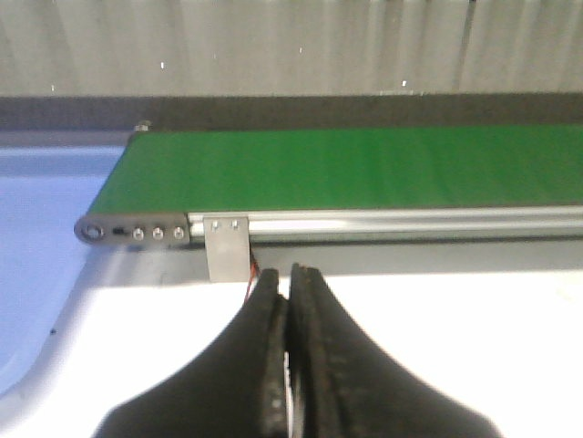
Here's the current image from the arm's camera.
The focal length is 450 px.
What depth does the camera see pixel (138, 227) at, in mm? I'd say 329 mm.
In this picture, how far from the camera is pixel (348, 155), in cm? Around 41.2 cm.
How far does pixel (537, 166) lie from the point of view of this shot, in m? It's about 0.395 m away.
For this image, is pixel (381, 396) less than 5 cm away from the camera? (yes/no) no
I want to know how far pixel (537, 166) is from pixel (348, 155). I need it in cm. Somewhere around 16.5 cm.
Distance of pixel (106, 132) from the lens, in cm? That's 50.4 cm.
